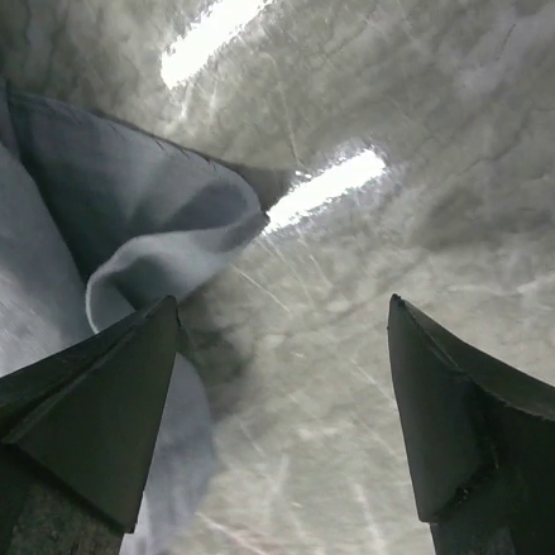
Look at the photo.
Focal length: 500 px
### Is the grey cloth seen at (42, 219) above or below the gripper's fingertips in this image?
above

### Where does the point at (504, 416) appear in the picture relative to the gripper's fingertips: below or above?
below

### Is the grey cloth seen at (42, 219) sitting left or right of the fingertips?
left

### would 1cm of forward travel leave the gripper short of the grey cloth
yes

